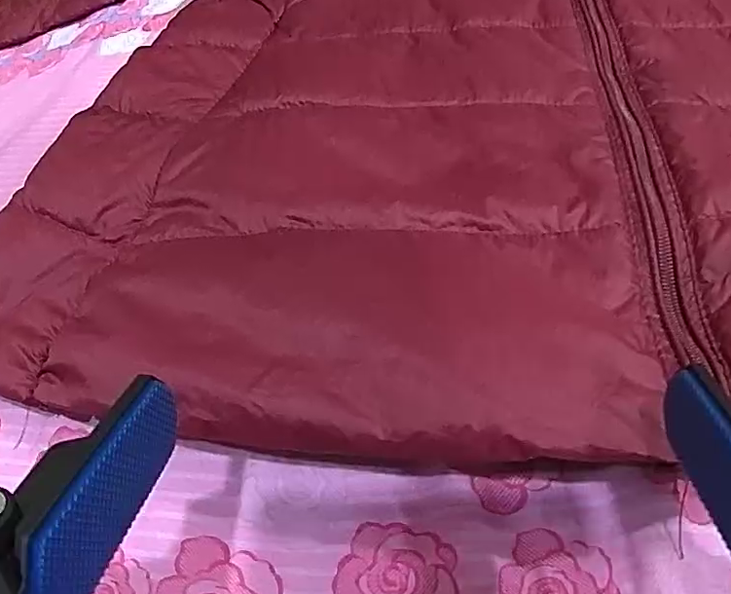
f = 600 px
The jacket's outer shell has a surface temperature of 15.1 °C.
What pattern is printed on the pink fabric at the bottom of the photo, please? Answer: pink roses
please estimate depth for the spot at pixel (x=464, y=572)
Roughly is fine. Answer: approximately 14 centimetres
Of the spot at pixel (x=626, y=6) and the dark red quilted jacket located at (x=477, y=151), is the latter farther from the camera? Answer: no
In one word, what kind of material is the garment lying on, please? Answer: fabric
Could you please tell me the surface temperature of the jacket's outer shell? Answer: 15.1 °C
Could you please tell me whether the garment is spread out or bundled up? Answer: spread out
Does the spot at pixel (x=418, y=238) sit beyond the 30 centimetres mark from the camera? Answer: no
